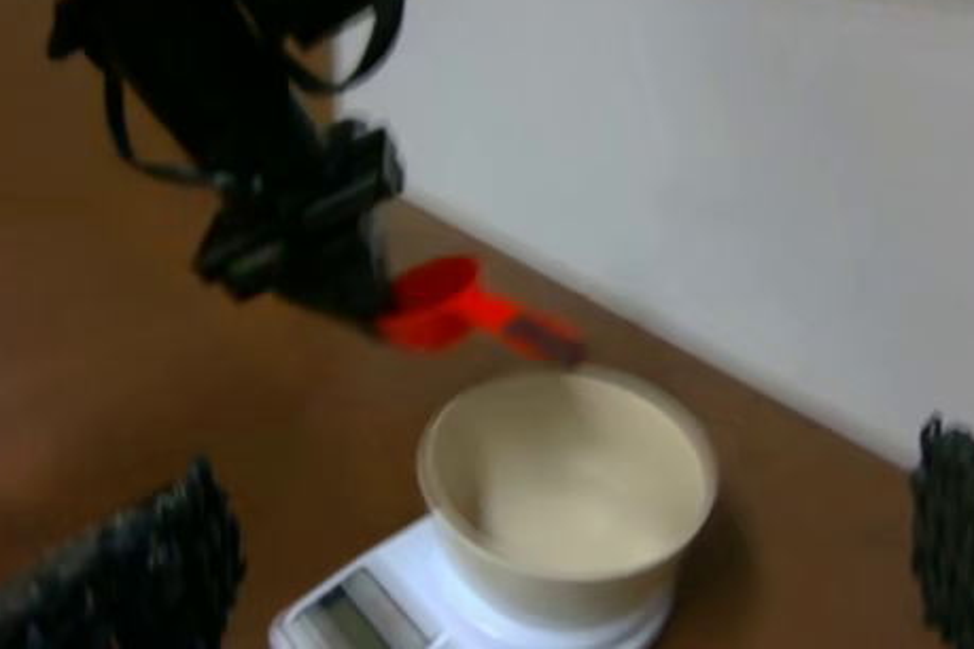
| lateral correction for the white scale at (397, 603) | 9.1 cm left |
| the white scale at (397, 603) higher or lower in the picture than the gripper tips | lower |
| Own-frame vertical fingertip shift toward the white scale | down |
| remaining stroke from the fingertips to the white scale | 20.5 cm |
